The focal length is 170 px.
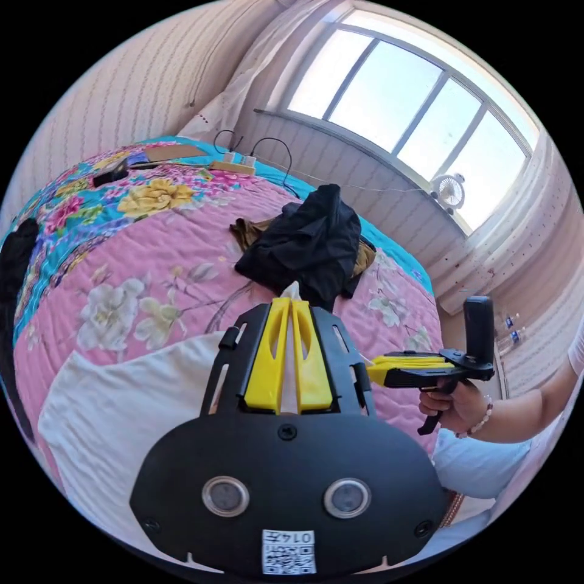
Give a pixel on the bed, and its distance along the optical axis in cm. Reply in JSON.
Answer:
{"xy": [182, 244], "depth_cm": 29.0}

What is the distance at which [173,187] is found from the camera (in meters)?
0.41

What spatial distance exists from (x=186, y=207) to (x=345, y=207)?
1.414 feet

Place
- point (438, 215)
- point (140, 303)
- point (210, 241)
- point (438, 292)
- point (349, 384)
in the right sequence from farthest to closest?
point (438, 292) → point (438, 215) → point (210, 241) → point (140, 303) → point (349, 384)

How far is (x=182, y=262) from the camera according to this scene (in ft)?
0.87

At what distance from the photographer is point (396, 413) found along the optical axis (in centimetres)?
25.5

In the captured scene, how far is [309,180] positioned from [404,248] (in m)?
1.03

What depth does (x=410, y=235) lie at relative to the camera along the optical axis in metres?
1.22

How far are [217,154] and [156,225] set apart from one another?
0.75 metres

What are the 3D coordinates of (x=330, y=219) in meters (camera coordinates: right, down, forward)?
(0.082, -0.178, 0.361)

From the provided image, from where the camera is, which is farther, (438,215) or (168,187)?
(438,215)

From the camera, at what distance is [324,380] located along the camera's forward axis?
0.07 meters

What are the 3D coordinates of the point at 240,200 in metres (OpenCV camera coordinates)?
(-0.172, -0.308, 0.477)

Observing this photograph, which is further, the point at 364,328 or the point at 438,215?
the point at 438,215

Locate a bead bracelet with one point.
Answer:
(485,417)

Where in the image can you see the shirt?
(116,413)

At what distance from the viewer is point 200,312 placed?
234 millimetres

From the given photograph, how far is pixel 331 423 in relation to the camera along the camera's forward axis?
48 mm

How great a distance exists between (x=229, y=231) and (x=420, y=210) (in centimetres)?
146.3

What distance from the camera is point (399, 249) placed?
2.480 feet
